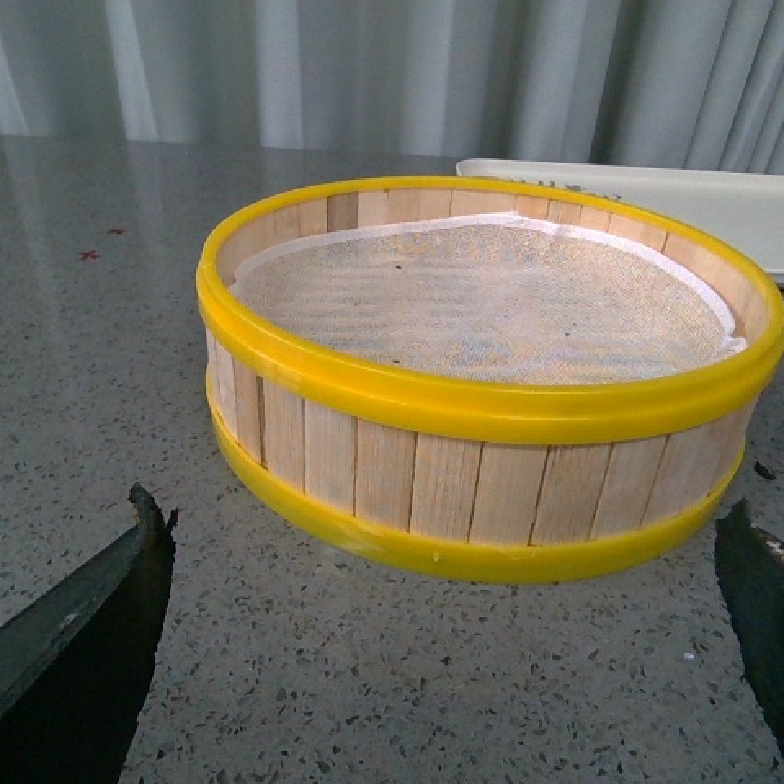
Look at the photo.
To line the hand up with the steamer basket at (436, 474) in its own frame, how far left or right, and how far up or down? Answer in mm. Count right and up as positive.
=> (7, -38)
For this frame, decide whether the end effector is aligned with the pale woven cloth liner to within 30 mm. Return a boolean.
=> false
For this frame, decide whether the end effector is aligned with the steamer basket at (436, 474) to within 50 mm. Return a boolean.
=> true
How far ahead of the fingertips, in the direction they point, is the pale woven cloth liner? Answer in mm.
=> 218
